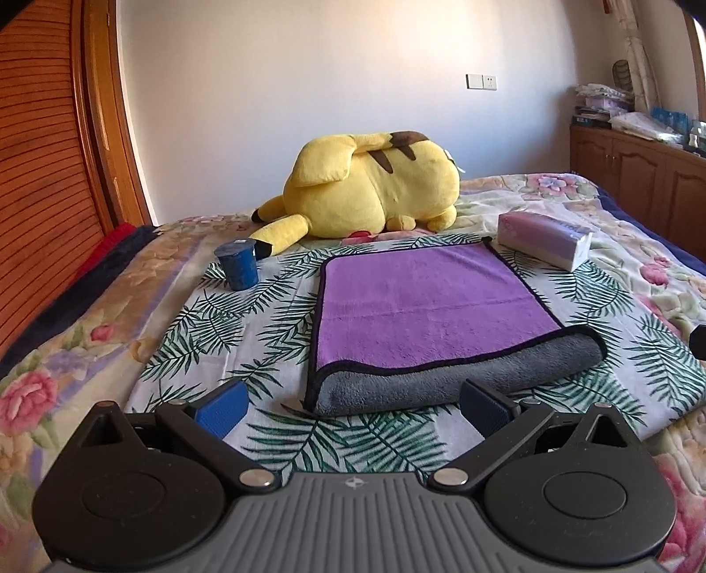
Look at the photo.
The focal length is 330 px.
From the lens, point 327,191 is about 24.5 in away.
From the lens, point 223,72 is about 49.7 in away.
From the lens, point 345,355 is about 13.1 in away.
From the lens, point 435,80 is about 53.0 in away.
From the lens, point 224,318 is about 16.9 in away.
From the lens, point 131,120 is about 51.7 in away.
